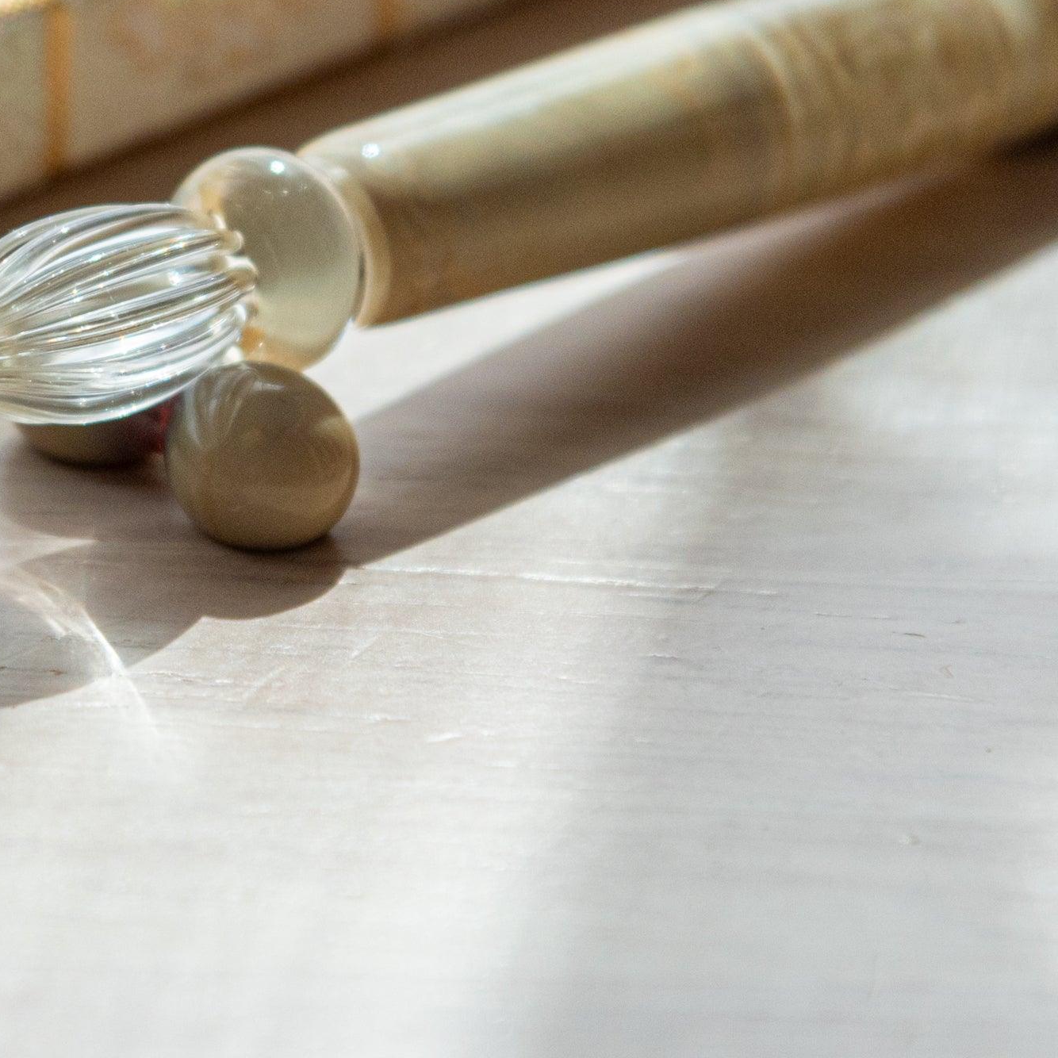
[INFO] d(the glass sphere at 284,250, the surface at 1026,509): 4cm
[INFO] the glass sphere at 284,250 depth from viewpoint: 16cm
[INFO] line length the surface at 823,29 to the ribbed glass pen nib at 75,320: 5cm
